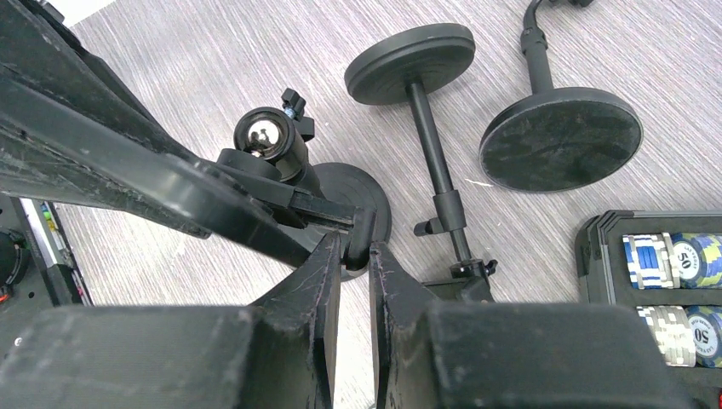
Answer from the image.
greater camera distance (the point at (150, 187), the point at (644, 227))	The point at (644, 227)
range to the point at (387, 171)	35.6 cm
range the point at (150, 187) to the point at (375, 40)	37.4 cm
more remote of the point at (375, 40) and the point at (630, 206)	The point at (375, 40)
